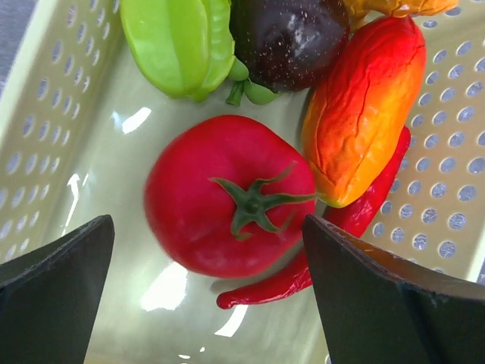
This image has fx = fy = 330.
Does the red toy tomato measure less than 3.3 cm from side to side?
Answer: No.
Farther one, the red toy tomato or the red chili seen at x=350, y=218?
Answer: Probably the red chili.
